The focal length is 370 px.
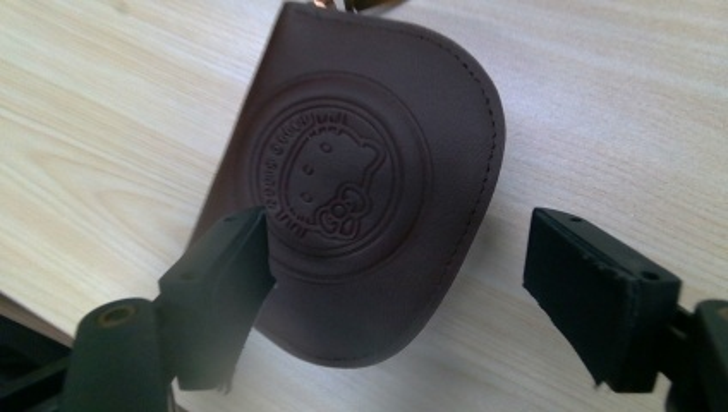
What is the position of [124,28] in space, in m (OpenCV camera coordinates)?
(-0.101, -0.075, 0.157)

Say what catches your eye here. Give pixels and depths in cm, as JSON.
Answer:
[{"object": "brown pouch", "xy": [361, 181], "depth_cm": 11.3}]

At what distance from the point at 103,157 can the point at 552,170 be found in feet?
0.602

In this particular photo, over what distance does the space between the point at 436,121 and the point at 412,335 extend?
0.064 m

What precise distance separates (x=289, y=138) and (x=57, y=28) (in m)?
0.135

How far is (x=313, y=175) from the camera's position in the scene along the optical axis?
116 mm

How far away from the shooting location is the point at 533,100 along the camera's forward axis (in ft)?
0.406

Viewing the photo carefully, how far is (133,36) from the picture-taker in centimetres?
15.6

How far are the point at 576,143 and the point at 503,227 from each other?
3.6 cm

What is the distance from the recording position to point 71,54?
164 mm

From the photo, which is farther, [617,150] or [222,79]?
[222,79]

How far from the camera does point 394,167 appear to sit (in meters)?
0.111

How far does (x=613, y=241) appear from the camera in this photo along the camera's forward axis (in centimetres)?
7.7

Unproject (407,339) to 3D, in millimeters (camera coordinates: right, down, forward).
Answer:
(13, 40, 113)

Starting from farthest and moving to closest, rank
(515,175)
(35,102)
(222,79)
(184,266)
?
(35,102)
(222,79)
(515,175)
(184,266)

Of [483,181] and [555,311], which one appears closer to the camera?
[555,311]

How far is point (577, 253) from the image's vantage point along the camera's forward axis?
2.98 inches

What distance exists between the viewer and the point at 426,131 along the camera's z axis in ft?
0.354
